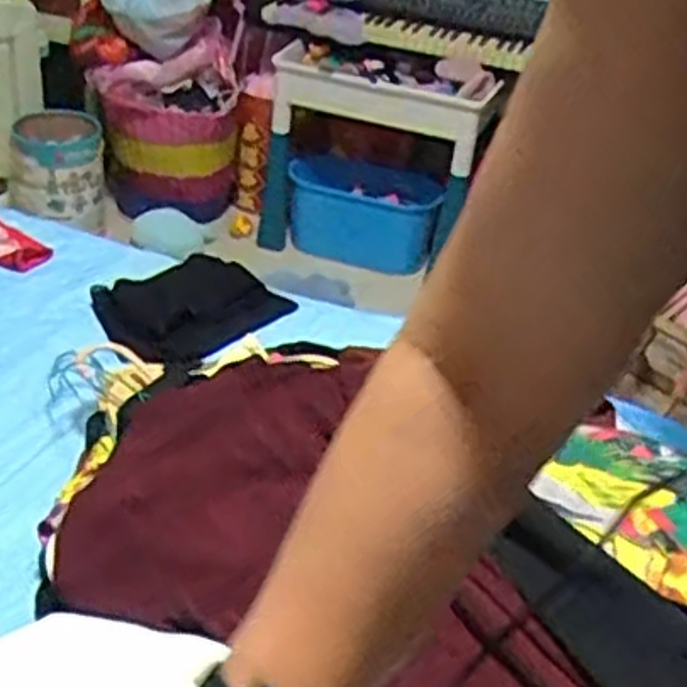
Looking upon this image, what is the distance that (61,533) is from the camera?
2.688 ft

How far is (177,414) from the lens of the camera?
3.155 feet

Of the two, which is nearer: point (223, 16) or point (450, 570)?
point (450, 570)

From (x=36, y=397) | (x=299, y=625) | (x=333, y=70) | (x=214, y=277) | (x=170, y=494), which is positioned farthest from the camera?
(x=333, y=70)

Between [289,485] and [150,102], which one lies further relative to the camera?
[150,102]

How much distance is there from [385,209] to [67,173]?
796 mm

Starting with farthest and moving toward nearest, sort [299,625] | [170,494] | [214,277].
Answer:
[214,277] → [170,494] → [299,625]

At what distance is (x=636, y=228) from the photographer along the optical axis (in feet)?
1.134

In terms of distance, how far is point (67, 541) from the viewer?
0.814 meters

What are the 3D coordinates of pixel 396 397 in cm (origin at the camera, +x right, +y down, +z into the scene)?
(2.1, 2.2, 39.7)

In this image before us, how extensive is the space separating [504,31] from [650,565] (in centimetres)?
183.4

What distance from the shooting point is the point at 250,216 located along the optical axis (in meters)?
2.645

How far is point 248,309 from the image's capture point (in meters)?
1.232

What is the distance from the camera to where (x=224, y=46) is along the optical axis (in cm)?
262.5

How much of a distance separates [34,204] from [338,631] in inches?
83.30

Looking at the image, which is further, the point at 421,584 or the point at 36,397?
the point at 36,397

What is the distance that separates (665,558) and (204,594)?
410 millimetres

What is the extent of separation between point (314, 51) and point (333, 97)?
0.605 feet

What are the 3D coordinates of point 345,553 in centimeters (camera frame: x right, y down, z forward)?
(0.1, 8.4, 39.4)

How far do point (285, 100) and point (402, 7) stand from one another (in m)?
0.492

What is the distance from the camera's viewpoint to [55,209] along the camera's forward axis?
2.347 meters

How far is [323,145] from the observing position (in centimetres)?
265.7

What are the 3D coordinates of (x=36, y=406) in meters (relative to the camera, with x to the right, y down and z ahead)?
(-0.340, 0.070, 1.064)
